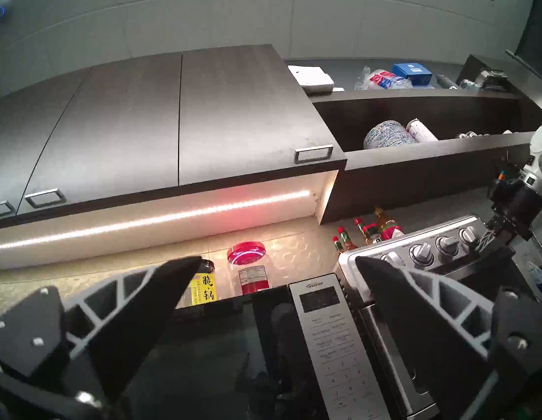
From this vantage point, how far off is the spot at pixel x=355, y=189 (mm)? The spot at pixel x=355, y=189 sits about 792 millimetres away.
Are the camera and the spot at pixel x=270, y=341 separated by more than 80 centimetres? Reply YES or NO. NO
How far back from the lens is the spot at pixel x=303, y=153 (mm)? 658 millimetres from the camera.
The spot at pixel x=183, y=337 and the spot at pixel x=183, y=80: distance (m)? About 0.906 metres.
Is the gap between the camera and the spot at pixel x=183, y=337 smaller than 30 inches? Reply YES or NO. YES
